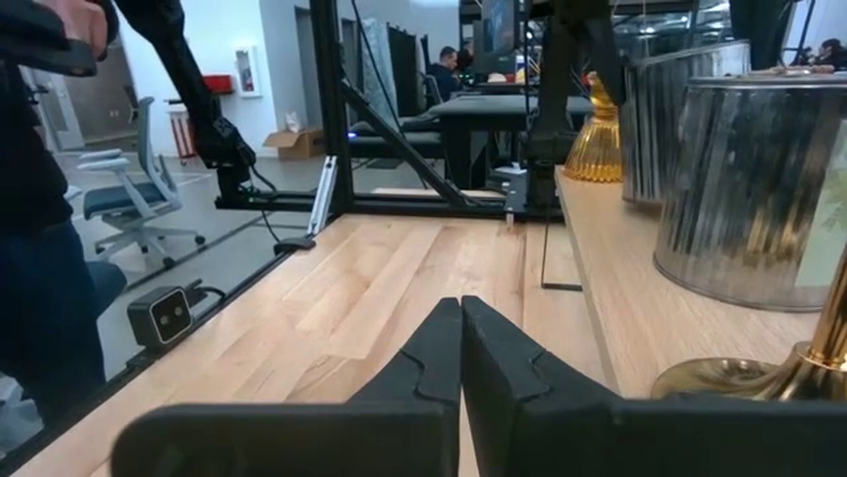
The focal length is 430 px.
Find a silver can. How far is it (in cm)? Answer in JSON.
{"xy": [755, 216], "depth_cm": 17.6}
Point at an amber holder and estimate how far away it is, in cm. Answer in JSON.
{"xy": [810, 378], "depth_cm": 12.3}
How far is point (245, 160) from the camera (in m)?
0.850
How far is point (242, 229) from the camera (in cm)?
339.1
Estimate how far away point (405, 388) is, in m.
0.061
